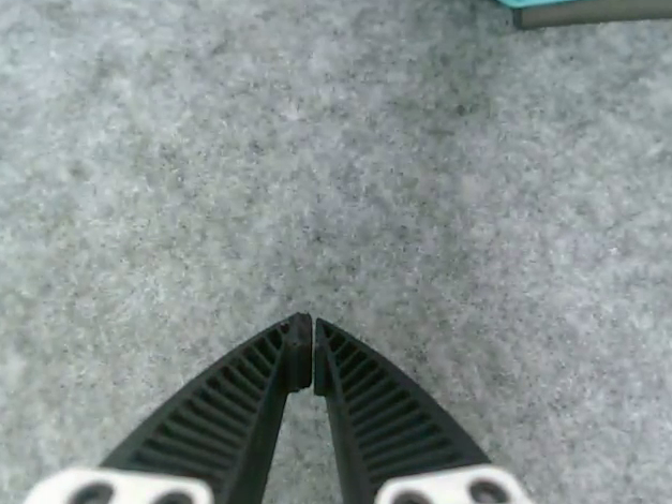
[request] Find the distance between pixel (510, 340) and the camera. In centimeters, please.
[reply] about 13.6 centimeters
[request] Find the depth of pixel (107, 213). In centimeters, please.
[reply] about 14.3 centimeters
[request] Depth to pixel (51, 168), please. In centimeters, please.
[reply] about 14.5 centimeters
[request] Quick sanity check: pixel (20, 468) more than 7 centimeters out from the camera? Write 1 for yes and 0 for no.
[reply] 1
